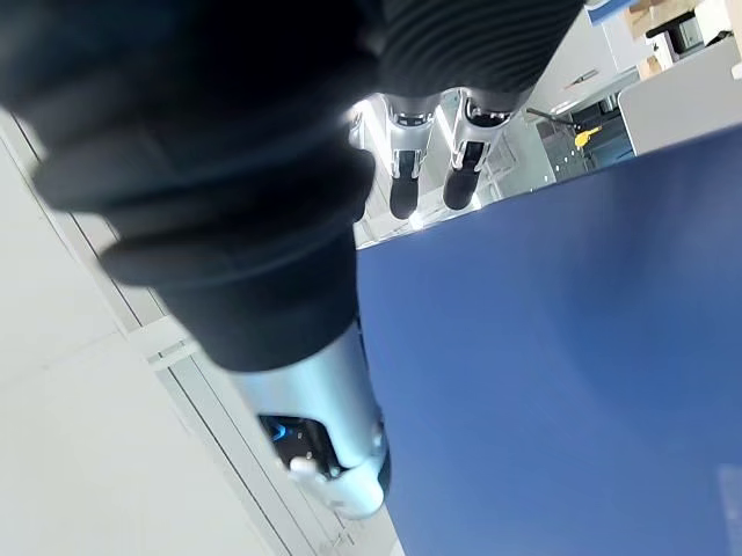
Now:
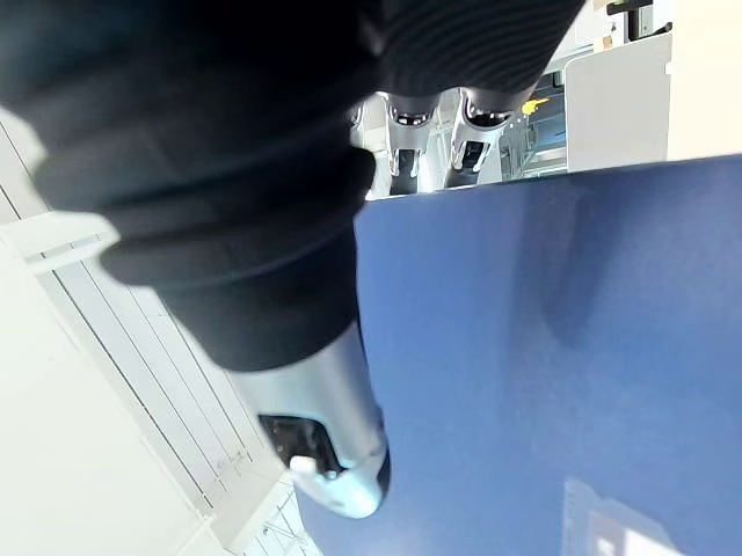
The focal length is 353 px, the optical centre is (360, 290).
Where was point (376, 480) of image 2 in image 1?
on the gripper
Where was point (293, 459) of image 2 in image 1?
on the gripper
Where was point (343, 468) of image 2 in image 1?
on the gripper
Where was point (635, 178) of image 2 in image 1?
on the gripper
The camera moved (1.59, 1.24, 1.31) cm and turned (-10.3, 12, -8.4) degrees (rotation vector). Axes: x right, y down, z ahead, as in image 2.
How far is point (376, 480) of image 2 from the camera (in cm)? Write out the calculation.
Same point in image 1: it moves with the camera, so can't triangulate
Estimated depth ≈ 9.4 cm
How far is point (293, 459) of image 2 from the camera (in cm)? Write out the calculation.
Same point in image 1: it moves with the camera, so can't triangulate
Estimated depth ≈ 7.5 cm
